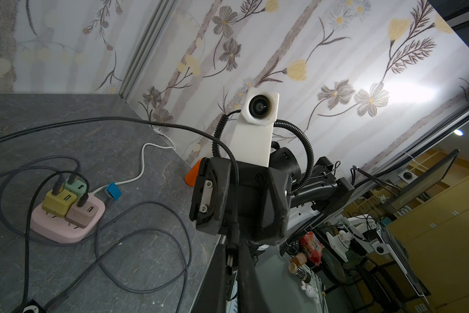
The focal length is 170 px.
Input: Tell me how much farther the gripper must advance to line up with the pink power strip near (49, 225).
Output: To be level with the pink power strip near (49, 225), the gripper must still advance 17.2 cm.
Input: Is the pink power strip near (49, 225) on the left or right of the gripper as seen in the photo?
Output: With respect to the fingers, the pink power strip near (49, 225) is located on the left.
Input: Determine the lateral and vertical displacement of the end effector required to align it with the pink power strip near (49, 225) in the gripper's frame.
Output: To line the gripper up with the pink power strip near (49, 225) in its own frame, it should move 33.7 cm left and 16.9 cm down.
